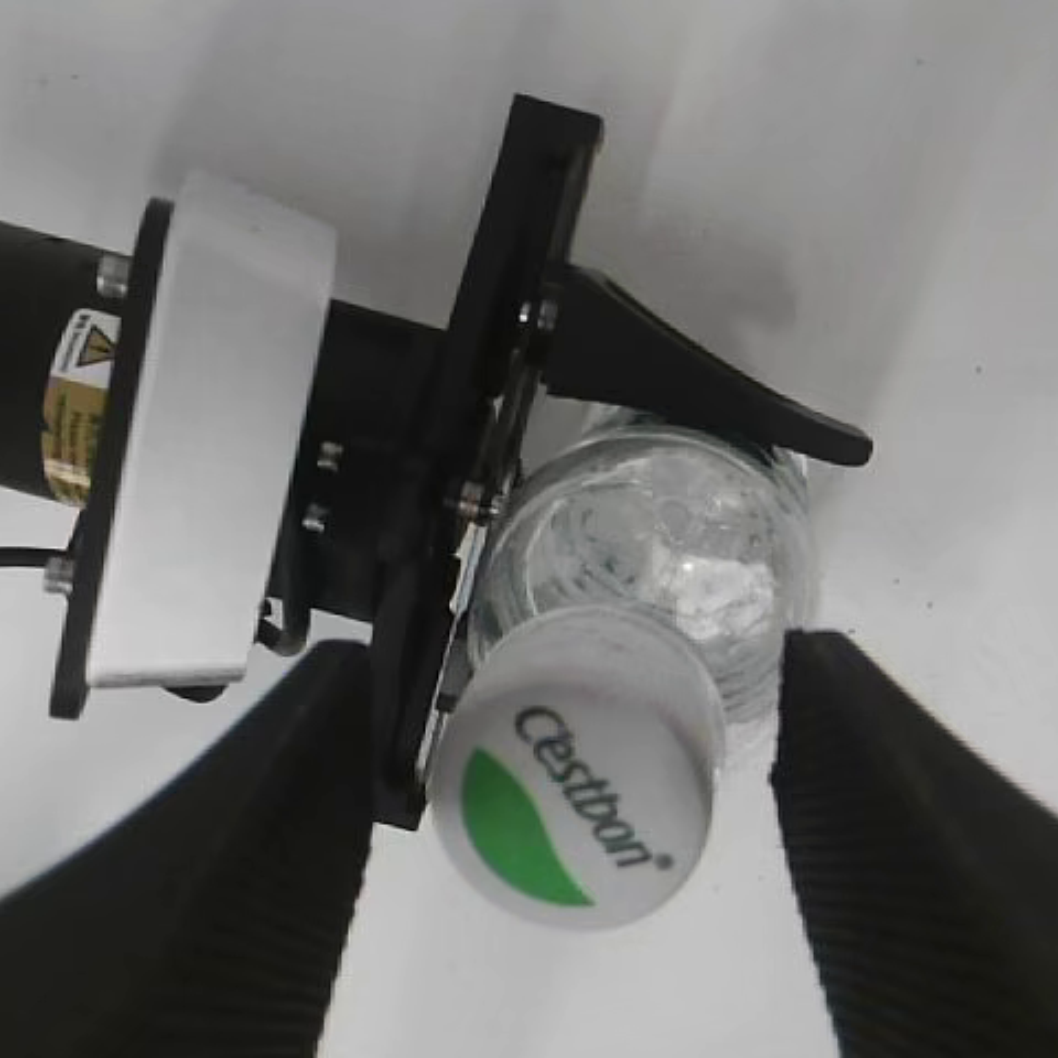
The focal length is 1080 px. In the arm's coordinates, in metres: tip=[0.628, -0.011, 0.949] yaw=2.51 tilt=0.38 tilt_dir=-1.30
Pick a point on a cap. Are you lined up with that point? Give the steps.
Cap: at (576, 796)
Spot straight below the gripper: (577, 715)
Gap right in the image ~ 0.012 m
Gap up in the image ~ 0.010 m, ignoring height (the point only appears below the landing spot because of the viewpoint)
Image right, in the arm's axes = (cos(yaw), sin(yaw)) = (cos(2.51), sin(2.51)) = (-0.807, 0.590)
Image up, in the arm's axes = (-sin(yaw), cos(yaw)) = (-0.590, -0.807)
Move = gap right * image right + gap up * image up = 0.012 * (-0.807, 0.590) + 0.010 * (-0.590, -0.807) = (-0.016, -0.001) m
New position = tip + move = (0.628, -0.011) + (-0.016, -0.001) = (0.612, -0.012) m
Distance to move = sqrt((-0.016)**2 + (-0.001)**2) = 0.016 m
Lined up (within 0.02 m)? 0.016 < 0.02, so yes
